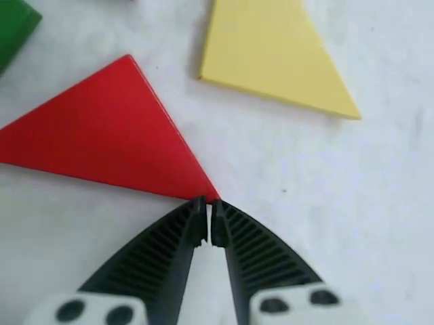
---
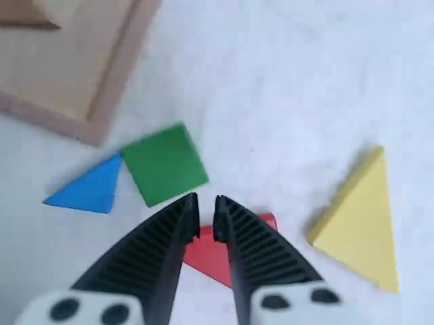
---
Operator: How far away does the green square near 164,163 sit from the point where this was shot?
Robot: 16.5 centimeters.
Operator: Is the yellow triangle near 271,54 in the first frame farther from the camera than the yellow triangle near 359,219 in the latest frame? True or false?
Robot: False.
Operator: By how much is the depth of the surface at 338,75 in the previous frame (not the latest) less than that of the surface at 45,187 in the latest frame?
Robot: 4.5 centimeters.
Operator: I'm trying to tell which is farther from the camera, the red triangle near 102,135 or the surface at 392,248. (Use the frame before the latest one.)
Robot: The surface at 392,248.
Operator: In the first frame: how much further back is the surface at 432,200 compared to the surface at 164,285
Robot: 6.8 centimeters.
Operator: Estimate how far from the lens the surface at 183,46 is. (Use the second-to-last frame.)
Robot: 12.2 centimeters.
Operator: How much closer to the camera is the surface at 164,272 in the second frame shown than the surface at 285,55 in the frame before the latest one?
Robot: 2.8 centimeters.
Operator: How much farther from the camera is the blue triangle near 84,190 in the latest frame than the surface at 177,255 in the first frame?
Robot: 6.8 centimeters.
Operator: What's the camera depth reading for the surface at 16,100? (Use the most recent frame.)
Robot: 15.9 centimeters.
